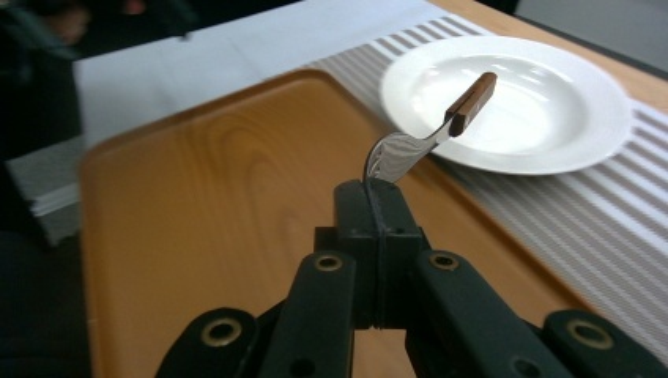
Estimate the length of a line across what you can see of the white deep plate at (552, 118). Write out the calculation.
Physical span ≈ 20.8 cm
Edges: (378, 89), (631, 120)
Apparent span = √((631 − 378)² + (120 − 89)²) = 255 px
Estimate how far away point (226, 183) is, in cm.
29.8
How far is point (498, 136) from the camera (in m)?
0.304
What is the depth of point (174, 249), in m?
0.257
